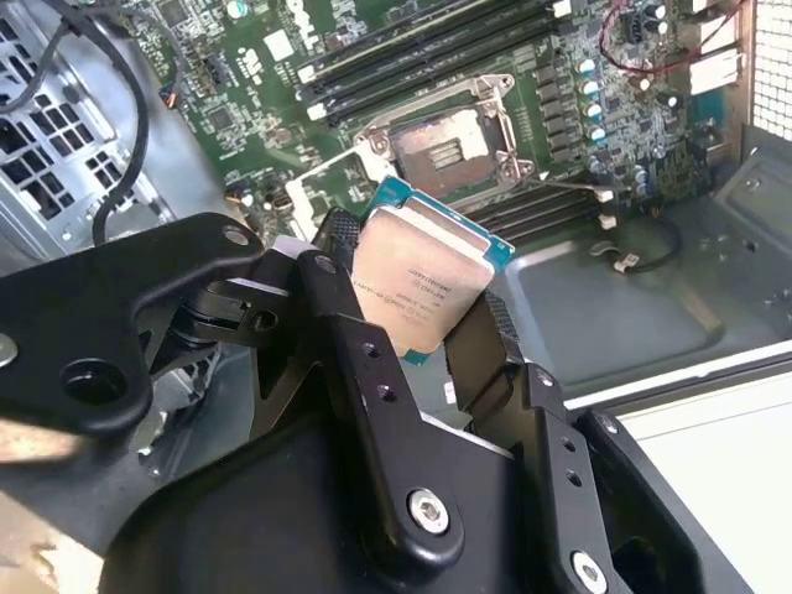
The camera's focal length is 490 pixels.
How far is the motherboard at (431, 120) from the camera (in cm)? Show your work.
True size ≈ 31.1 cm
Edge pixels: (186, 120), (688, 120)
Apparent size = 688 - 186 = 502 px
Depth = focal length * true size / apparent size = 490 * 31.1 / 502 = 30.4 cm
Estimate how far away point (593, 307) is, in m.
0.295
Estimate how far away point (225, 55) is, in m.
0.280
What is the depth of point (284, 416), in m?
0.094
